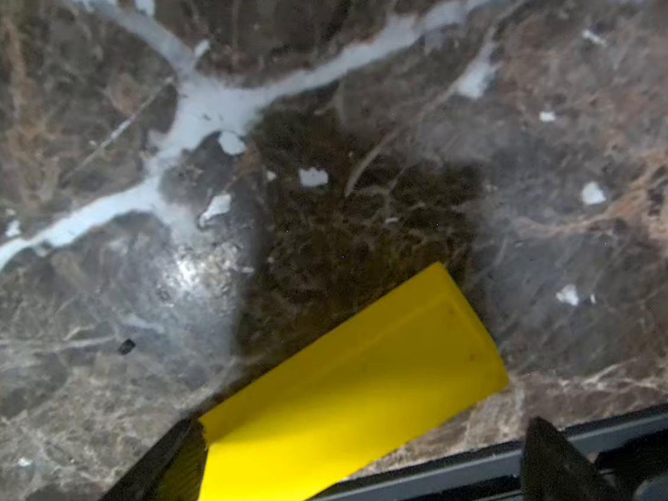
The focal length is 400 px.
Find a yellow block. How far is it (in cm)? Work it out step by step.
Position in the image: (406, 363)
Endpoints: (297, 353), (368, 463)
Apparent size = sqrt((368 - 297)^2 + (463 - 353)^2) = 131 px
Real size: about 3.2 cm
Distance = focal length * real size / apparent size = 400 * 3.2 / 131 = 9.8 cm
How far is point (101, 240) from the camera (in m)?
0.10
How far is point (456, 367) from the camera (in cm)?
9.4
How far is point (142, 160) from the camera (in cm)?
9.1
